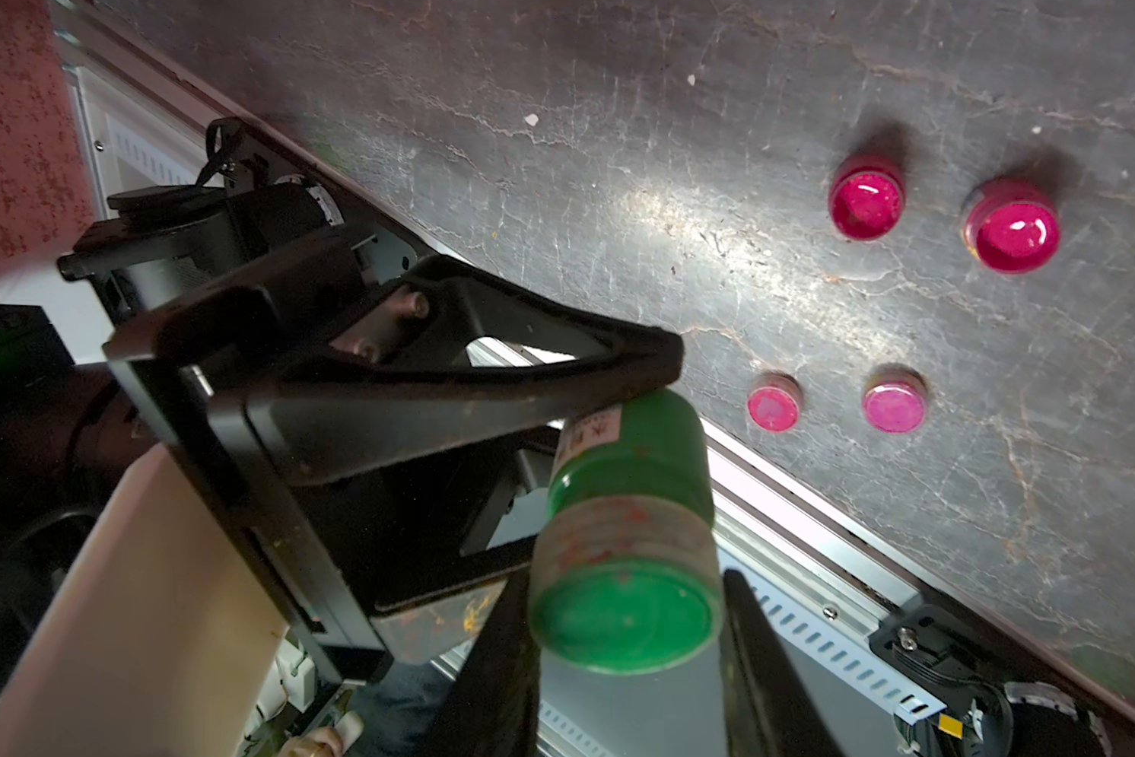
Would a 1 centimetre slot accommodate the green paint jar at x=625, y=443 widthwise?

no

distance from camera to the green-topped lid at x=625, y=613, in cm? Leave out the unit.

8.2

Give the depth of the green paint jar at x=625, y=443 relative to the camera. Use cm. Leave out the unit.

9.6

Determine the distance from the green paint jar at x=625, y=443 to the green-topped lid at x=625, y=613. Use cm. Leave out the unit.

2.6

